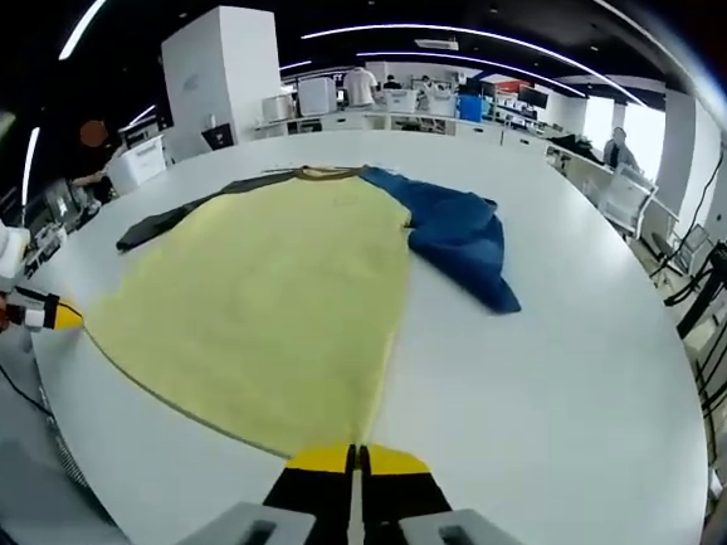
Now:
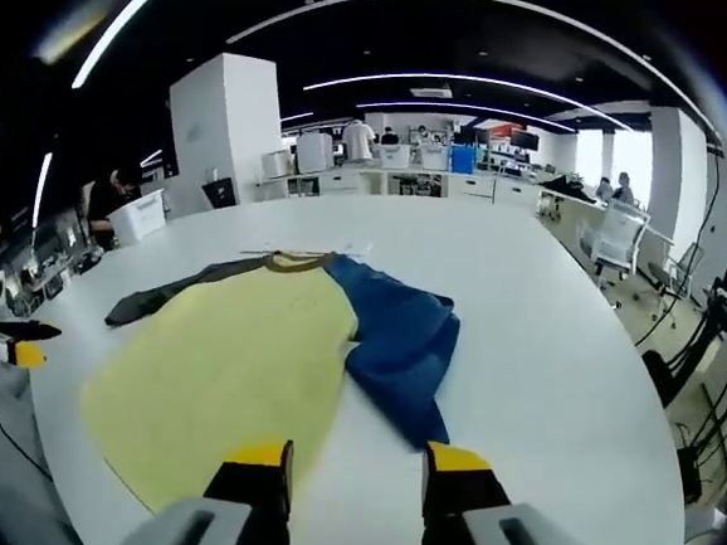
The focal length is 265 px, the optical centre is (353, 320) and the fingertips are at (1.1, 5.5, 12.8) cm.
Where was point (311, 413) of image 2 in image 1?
[383, 283]
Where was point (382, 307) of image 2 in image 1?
[431, 203]
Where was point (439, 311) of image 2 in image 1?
[486, 208]
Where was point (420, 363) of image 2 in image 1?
[482, 244]
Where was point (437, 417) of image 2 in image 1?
[508, 289]
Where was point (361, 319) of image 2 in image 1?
[413, 210]
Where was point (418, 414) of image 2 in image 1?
[493, 282]
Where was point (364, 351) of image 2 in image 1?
[424, 233]
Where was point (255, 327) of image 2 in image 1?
[300, 220]
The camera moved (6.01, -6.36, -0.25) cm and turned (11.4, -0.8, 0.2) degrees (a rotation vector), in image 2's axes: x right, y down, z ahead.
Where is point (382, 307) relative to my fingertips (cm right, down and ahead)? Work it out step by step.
Match in image 1: (431, 203)
Lens distortion: too large to triangulate
Depth ~ 30.6 cm
Right of the camera = (x - centre x) * depth / focal length = (382 - 353) * 30.6 / 265 = 3.3 cm
Down from the camera = (y - centre y) * depth / focal length = (307 - 320) * 30.6 / 265 = -1.5 cm
From the fingertips = (right, down, depth) - fingertips = (3.3, -1.5, 30.6) - (1.1, 5.5, 12.8) = (2.2, -7.0, 17.8) cm
If I closed now, would that point be between the fingertips? no
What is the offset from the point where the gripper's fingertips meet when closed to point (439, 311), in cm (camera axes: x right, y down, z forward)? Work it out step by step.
Match in image 1: (486, 208)
Lens distortion: too large to triangulate
Depth ~ 26.3 cm
Right of the camera ~ 8.8 cm
Down from the camera ~ -0.9 cm
From the fingertips = (right, down, depth) - fingertips = (8.8, -0.9, 26.3) - (1.1, 5.5, 12.8) = (7.7, -6.4, 13.5) cm
If I closed now, would that point be between the fingertips? no
